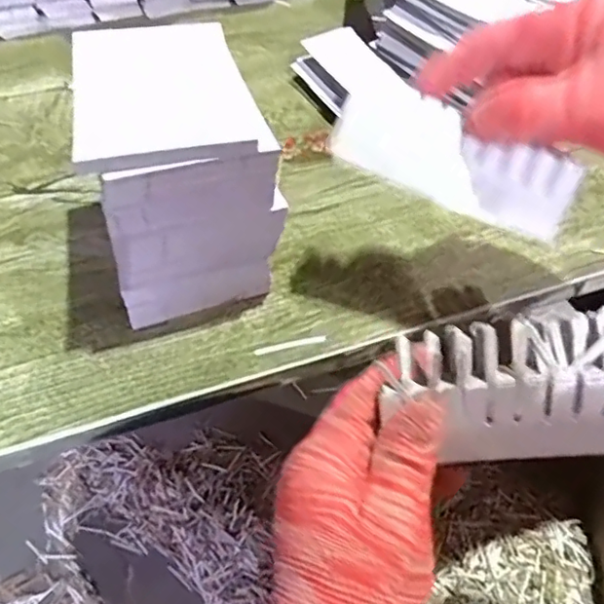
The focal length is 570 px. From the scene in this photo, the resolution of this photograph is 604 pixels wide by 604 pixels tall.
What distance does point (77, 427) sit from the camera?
278 millimetres

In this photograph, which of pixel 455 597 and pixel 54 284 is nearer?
pixel 54 284

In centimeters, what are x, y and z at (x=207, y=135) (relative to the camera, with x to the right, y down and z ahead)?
(-4.3, -7.6, 26.1)

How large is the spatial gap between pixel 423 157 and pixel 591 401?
134 mm

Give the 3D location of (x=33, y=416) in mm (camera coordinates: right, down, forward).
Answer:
(-132, 56, 281)

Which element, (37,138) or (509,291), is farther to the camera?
(37,138)

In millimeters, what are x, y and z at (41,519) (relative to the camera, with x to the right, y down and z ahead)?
(-328, 274, 720)

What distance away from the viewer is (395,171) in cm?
28.2

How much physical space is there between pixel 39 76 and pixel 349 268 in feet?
1.052

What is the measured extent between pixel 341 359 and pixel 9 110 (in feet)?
1.091

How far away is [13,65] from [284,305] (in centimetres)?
34.4

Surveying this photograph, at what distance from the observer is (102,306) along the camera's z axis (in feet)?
1.068

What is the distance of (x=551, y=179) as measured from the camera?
271 mm

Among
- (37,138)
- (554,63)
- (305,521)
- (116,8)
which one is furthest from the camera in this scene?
(116,8)

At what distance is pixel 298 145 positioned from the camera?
42.5cm

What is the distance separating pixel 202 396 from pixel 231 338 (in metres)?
0.038

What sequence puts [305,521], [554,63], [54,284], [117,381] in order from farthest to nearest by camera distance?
[54,284]
[117,381]
[554,63]
[305,521]

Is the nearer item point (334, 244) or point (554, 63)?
point (554, 63)

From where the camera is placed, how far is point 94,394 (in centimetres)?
29.0

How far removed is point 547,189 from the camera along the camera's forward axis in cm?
27.1

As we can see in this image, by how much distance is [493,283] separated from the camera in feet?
1.133

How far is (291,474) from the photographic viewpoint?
237 mm

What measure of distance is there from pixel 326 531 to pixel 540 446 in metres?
0.100
